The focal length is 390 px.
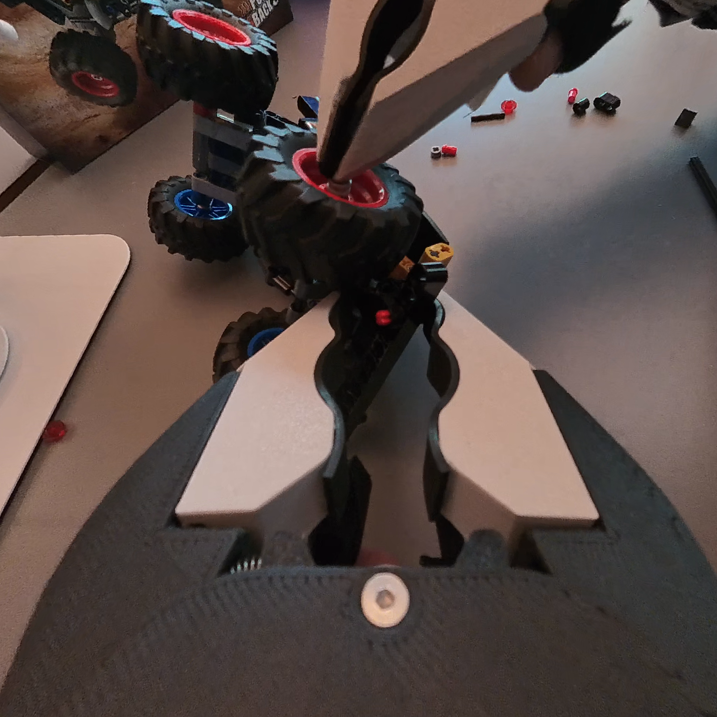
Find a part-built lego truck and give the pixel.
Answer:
[237, 151]

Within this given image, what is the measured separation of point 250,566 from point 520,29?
12.6 cm

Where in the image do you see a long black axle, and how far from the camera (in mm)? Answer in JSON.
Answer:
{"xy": [715, 196], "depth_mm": 191}

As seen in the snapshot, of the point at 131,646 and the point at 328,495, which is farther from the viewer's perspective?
the point at 328,495

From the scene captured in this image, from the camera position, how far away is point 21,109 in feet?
0.929

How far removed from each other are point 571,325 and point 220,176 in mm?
194

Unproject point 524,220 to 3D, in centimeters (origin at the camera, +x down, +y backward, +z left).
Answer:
(-8.4, -21.8, -10.0)

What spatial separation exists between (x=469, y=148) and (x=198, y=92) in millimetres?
174

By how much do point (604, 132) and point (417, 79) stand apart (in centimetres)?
22.0

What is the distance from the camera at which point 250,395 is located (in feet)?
0.293

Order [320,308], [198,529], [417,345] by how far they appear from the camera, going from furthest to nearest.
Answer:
1. [417,345]
2. [320,308]
3. [198,529]

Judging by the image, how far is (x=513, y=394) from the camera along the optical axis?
85 millimetres

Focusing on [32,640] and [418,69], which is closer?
[32,640]

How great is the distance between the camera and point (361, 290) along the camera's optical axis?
12.2cm

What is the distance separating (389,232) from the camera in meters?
0.105

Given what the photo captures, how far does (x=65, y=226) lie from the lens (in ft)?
0.987

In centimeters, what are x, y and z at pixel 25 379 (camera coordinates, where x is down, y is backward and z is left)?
(1.0, -24.0, 19.1)

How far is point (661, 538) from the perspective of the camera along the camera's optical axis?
0.058m

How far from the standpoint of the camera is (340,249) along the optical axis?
0.104m
